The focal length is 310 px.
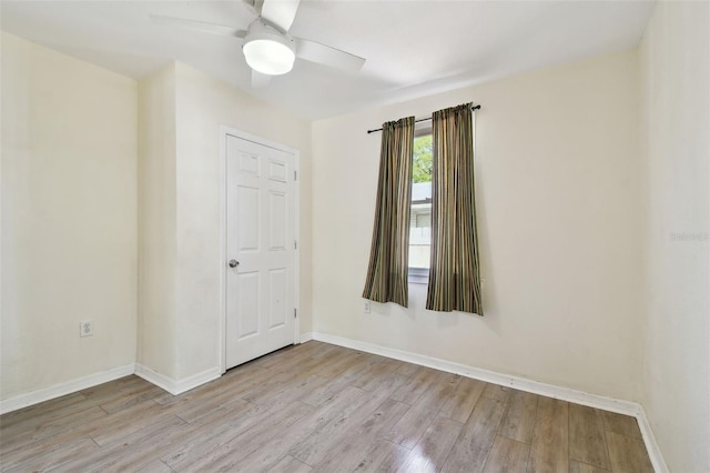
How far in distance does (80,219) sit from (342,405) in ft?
7.89

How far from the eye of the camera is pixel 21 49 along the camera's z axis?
2109 millimetres

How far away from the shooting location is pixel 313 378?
2637 millimetres

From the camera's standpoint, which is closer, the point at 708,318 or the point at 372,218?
the point at 708,318

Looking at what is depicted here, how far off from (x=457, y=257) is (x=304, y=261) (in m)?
1.71

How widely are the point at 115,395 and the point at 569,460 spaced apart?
2968 millimetres

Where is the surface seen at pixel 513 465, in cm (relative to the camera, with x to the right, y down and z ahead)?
(82, 119, 163)

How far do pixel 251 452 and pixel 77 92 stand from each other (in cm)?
281

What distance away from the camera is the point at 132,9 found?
1827mm

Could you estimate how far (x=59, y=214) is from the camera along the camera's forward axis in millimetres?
2289

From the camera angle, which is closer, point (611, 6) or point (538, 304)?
point (611, 6)

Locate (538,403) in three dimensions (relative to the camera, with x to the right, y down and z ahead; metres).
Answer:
(1.31, 1.19, 2.24)

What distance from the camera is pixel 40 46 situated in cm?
219

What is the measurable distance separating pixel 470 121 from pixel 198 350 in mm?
2929

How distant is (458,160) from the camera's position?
265 cm

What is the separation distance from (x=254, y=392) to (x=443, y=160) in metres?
2.43

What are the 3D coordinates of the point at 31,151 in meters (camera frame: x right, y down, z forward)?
(-2.22, -0.58, 2.16)

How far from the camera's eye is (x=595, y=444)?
5.87 feet

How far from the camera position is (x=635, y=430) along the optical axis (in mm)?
1928

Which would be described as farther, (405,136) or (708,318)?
(405,136)

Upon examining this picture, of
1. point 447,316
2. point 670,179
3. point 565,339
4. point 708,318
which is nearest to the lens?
point 708,318

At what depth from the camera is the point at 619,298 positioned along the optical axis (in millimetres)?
2145

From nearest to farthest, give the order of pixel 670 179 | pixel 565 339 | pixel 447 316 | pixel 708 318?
pixel 708 318, pixel 670 179, pixel 565 339, pixel 447 316
